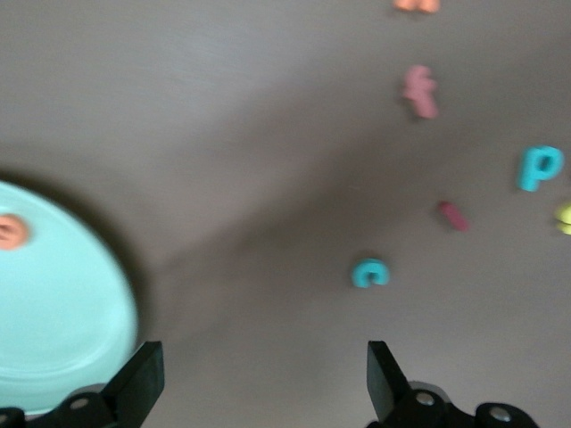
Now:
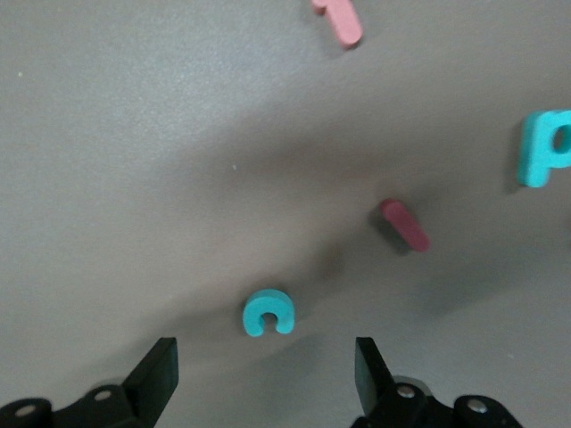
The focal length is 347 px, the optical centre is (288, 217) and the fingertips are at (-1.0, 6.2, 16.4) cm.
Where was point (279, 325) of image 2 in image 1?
[377, 279]
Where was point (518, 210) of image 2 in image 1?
[518, 204]
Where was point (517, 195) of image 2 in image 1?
[517, 195]
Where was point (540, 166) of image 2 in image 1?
[530, 178]
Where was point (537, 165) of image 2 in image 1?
[529, 178]
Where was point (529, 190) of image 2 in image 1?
[524, 191]
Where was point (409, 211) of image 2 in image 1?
[455, 207]
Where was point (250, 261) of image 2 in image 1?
[358, 241]
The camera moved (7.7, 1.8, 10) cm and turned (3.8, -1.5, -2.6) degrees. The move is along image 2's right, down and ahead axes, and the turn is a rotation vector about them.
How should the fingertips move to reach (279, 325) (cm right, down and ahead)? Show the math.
In image 1: (377, 279)
Lens distortion: small
Corrected for the turn = (377, 279) rotated by (-3.8, 1.5, 2.6) degrees = (385, 308)
Disparity in x = 385 - 279 = 106 px
Pixels from centre = 385 - 288 = 97 px
Depth = (focal length · move right - pixels from centre · move ahead) / disparity = (347 · 7.7 - 97 · 10) / 106 = (2671.9 - 970) / 106 = 1701.9 / 106 = 16.1 cm
Right of the camera = (x - centre x) · depth / focal length = (279 - 288) · 16.1 / 347 = -0.4 cm
Down from the camera = (y - centre y) · depth / focal length = (325 - 217) · 16.1 / 347 = 5.0 cm
Offset = (right, down, depth) - fingertips = (-0.4, 5.0, 16.1) - (-1.0, 6.2, 16.4) = (0.6, -1.2, -0.3) cm
Between the fingers? maybe
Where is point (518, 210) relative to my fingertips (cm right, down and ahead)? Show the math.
In image 1: (518, 204)
Lens distortion: small
Corrected for the turn = (518, 204) rotated by (-3.8, 1.5, 2.6) degrees = (531, 238)
Disparity in y = 238 - 210 = 28 px
Pixels from centre = 238 - 217 = 21 px
Depth = (focal length · move down - pixels from centre · move ahead) / disparity = (347 · 1.8 - 21 · 10) / 28 = (624.6 - 210) / 28 = 414.6 / 28 = 14.8 cm
Right of the camera ≈ 10.0 cm
Down from the camera ≈ -0.3 cm
Offset = (right, down, depth) - fingertips = (10.0, -0.3, 14.8) - (-1.0, 6.2, 16.4) = (11.0, -6.5, -1.6) cm
Between the fingers? no
